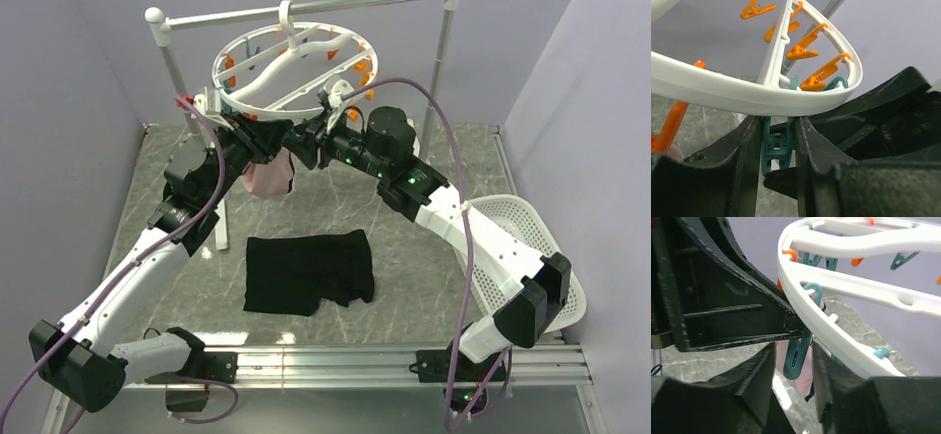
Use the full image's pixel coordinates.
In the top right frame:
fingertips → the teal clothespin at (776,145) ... 20 millimetres
